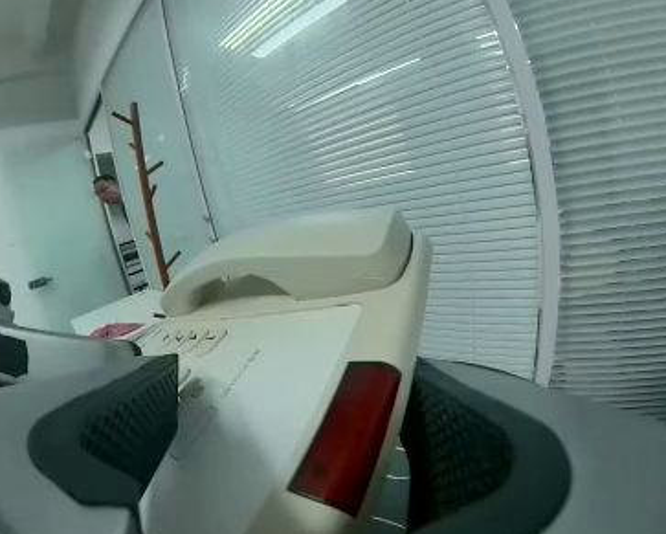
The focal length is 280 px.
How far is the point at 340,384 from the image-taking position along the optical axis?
7.3cm

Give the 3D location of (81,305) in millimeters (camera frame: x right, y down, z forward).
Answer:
(-2913, 554, 2499)

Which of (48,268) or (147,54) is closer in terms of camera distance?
(147,54)

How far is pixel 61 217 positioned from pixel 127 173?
154.9 centimetres

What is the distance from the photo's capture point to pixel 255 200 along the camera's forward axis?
3.130 feet

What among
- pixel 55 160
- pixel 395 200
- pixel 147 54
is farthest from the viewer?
pixel 55 160

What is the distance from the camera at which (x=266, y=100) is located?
0.769 metres

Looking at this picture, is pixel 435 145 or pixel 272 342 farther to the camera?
pixel 435 145

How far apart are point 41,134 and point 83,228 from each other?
1.260 metres

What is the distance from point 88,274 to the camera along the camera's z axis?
2.570 metres

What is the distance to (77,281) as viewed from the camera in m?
2.456

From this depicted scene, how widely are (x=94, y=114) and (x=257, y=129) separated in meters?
2.938

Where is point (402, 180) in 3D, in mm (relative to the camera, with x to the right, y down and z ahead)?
(174, -207, 655)

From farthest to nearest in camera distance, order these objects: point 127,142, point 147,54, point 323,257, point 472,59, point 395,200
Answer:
point 127,142 → point 147,54 → point 395,200 → point 472,59 → point 323,257

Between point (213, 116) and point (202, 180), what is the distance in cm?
30.1

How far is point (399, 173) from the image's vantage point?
2.140ft

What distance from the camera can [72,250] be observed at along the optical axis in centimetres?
238.9

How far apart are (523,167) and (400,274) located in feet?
1.921

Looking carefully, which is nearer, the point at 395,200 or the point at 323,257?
the point at 323,257

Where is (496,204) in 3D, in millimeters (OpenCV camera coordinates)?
(360, -127, 564)

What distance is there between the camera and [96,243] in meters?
2.625

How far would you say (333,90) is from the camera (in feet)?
2.133

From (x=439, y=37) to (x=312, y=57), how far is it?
1.134 feet
